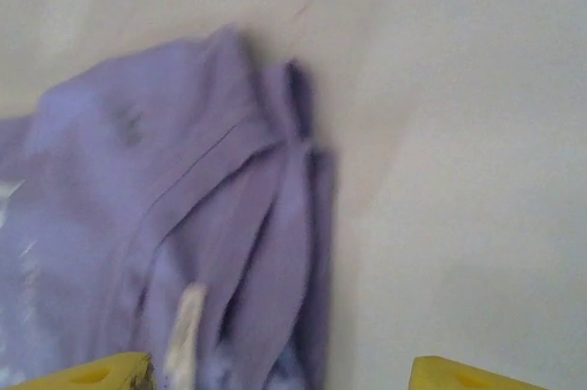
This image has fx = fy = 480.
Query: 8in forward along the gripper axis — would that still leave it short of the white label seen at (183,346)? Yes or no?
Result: No.
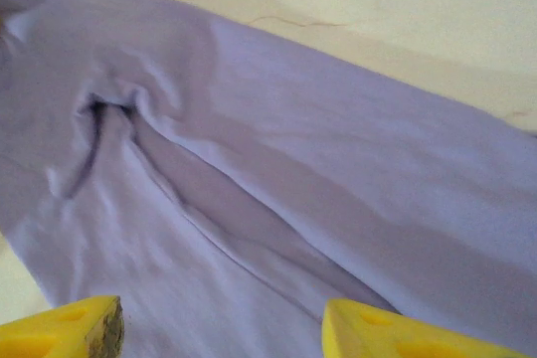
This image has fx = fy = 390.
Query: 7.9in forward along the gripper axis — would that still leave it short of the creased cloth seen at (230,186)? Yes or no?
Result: No.
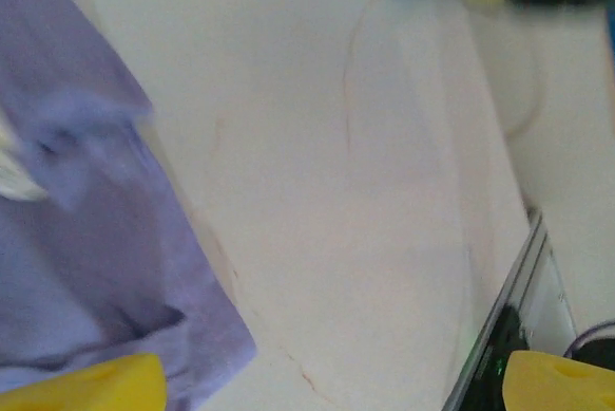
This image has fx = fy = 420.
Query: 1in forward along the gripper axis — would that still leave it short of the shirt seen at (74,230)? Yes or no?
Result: Yes.
